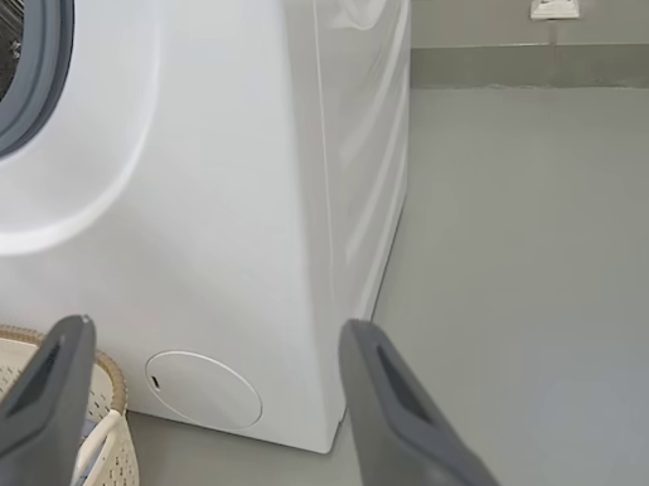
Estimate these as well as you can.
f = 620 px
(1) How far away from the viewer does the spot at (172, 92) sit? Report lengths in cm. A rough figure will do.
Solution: 33 centimeters.
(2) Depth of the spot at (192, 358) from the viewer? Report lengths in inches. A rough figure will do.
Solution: 19 inches.
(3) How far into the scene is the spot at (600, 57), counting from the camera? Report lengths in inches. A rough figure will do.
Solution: 38 inches.
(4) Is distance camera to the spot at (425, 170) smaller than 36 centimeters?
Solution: No.
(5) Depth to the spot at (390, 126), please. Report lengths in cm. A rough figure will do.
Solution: 61 centimeters.
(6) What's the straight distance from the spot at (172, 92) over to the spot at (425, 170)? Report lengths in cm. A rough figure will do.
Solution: 59 centimeters.
